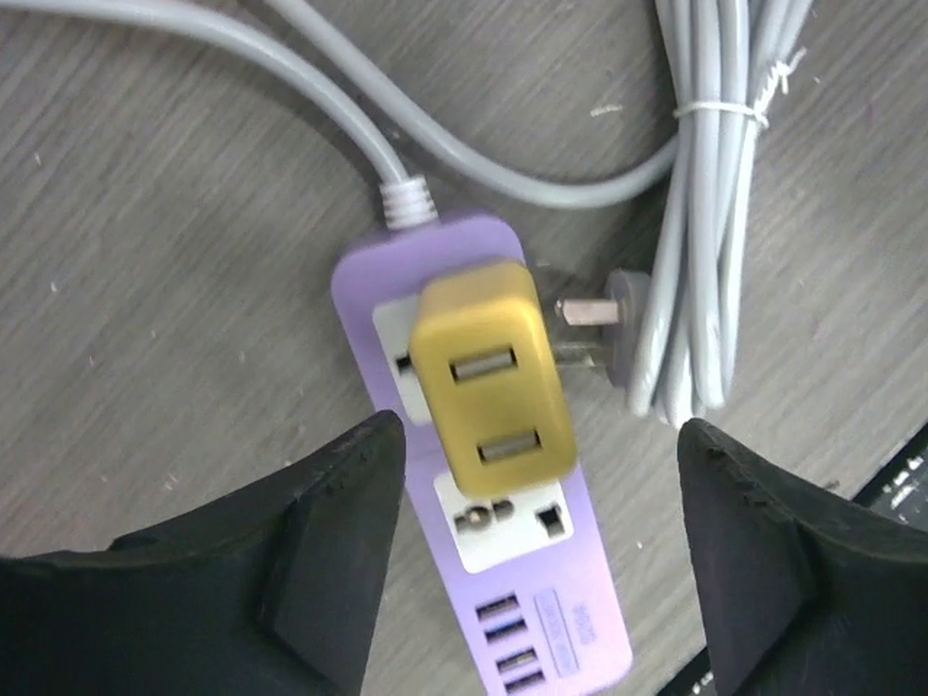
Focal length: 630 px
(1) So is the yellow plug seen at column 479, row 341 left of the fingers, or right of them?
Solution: Pretty sure it's left.
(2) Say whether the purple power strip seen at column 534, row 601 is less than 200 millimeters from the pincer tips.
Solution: yep
